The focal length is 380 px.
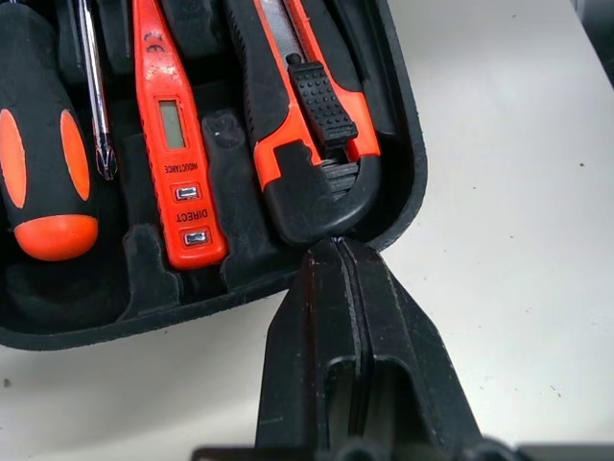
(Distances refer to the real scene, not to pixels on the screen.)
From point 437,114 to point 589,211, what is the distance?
66 mm

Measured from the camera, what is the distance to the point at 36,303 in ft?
0.345

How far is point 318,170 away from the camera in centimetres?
10.5

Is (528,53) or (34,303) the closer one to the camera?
(34,303)

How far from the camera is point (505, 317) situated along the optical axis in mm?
129

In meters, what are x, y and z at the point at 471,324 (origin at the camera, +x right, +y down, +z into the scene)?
(0.055, 0.031, 0.127)

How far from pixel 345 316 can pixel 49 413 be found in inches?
3.99

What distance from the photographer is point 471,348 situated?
0.125 m

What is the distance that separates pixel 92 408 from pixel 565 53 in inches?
8.53

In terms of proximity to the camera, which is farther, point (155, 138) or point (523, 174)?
point (523, 174)

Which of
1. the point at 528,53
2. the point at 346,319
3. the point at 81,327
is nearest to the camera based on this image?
the point at 346,319

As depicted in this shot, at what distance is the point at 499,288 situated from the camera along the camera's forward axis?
13.1cm

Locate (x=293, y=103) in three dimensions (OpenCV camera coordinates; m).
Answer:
(-0.004, -0.037, 0.110)

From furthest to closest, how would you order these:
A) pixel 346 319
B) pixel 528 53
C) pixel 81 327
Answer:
1. pixel 528 53
2. pixel 81 327
3. pixel 346 319

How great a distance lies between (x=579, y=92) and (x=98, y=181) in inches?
7.17

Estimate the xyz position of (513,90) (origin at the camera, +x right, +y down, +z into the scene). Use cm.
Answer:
(8.2, -5.6, 15.0)

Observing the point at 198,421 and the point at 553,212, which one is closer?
the point at 198,421

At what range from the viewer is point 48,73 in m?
0.117

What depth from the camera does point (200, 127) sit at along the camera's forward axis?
120mm

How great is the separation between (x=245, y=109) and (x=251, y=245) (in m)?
0.042

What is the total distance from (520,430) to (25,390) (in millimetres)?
153

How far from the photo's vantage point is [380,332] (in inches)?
2.50

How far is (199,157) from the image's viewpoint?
0.115 metres
